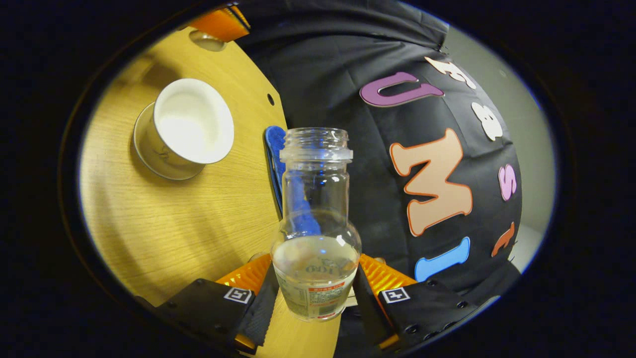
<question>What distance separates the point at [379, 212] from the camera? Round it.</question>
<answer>20in</answer>
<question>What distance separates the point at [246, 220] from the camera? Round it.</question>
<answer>9in</answer>
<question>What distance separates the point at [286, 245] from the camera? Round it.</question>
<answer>4in</answer>
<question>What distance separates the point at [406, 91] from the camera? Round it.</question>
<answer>18in</answer>
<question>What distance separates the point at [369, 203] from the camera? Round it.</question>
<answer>20in</answer>
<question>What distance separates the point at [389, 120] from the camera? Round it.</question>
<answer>20in</answer>
